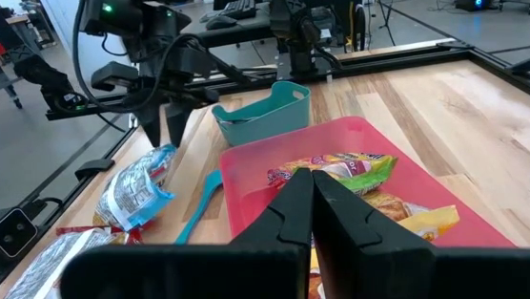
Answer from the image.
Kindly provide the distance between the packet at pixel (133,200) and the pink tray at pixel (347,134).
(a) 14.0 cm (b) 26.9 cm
(b) 26.9 cm

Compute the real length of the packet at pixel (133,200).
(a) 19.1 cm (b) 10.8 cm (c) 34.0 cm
(b) 10.8 cm

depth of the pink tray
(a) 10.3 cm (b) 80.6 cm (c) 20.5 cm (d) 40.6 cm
(d) 40.6 cm

